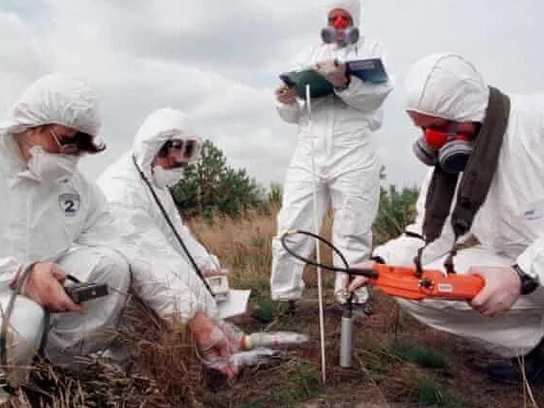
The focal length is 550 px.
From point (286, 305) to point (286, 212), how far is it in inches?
26.4

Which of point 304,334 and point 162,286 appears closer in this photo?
point 162,286

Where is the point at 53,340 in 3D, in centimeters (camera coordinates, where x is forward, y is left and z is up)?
(252, 100, -62)

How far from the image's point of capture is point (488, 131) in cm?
220

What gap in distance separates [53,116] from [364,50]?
2.44m

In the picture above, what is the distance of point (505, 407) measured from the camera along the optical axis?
2.14 meters

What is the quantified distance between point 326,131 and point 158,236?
1487 millimetres

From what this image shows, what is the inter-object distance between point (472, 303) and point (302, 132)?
7.81 ft

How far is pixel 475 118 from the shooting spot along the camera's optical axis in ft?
7.35

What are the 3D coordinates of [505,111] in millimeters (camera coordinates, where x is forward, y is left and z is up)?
(2236, -937, 369)

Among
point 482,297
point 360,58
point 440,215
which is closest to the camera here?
point 482,297

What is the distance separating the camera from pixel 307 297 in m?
4.49

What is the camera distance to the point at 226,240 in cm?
707

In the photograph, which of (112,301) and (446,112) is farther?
(112,301)

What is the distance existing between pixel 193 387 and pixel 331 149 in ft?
7.25

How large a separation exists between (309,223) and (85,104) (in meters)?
1.95

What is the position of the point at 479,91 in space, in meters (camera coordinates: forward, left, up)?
(2.23, -0.83, 0.45)

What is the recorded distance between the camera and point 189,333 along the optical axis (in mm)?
2457

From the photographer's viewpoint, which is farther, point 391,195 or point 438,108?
point 391,195

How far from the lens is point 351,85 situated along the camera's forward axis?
3.83 meters

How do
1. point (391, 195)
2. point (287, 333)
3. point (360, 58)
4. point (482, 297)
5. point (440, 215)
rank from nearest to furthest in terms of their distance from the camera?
point (482, 297), point (440, 215), point (287, 333), point (360, 58), point (391, 195)

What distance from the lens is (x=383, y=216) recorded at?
7.34 m

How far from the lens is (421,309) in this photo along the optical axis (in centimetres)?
250
